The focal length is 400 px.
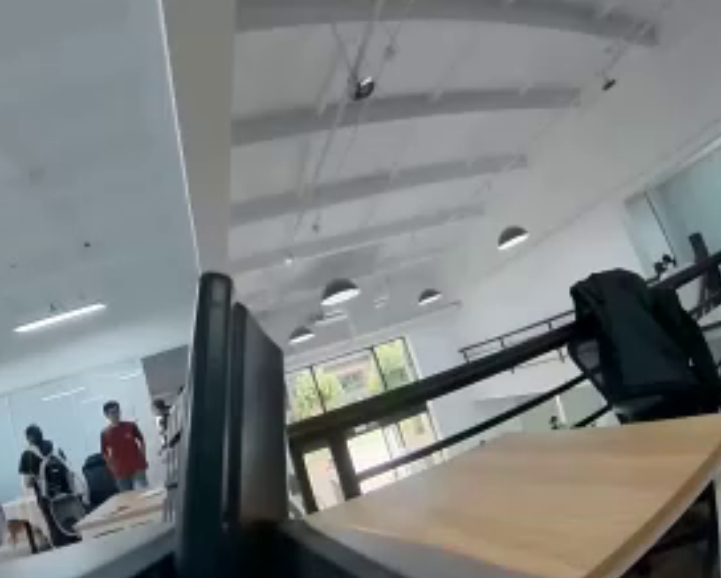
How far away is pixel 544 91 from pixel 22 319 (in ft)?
27.89

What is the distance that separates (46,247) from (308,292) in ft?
15.59

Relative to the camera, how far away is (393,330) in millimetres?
8055

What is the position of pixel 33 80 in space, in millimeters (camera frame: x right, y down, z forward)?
(-2304, -1666, 2182)

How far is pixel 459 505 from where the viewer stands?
910 mm

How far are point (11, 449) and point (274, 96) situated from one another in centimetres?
612.2

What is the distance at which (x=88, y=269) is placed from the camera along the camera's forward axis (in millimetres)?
4932

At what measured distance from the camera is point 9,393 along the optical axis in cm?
445.6

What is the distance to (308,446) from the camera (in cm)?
129.8

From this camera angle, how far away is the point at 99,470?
4.58m

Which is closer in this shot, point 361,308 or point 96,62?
point 96,62

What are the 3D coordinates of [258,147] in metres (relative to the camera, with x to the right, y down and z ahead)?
(-1.072, -1.604, 4.286)

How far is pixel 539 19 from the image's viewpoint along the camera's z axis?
3.67 m

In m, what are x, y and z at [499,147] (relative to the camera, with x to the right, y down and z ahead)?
(2.251, -2.223, 6.431)

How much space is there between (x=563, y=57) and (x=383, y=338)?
5352 mm

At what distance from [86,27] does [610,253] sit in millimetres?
7561

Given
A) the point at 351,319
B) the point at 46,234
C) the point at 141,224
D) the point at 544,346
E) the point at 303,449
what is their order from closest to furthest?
the point at 303,449 → the point at 544,346 → the point at 46,234 → the point at 141,224 → the point at 351,319

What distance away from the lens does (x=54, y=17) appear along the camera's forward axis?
188.5 cm

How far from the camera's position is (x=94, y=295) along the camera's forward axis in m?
5.39

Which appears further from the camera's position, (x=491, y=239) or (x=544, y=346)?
(x=491, y=239)

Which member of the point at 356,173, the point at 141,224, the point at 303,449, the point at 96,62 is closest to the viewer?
the point at 303,449

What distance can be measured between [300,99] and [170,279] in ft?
12.34

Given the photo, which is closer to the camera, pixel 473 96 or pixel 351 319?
pixel 473 96
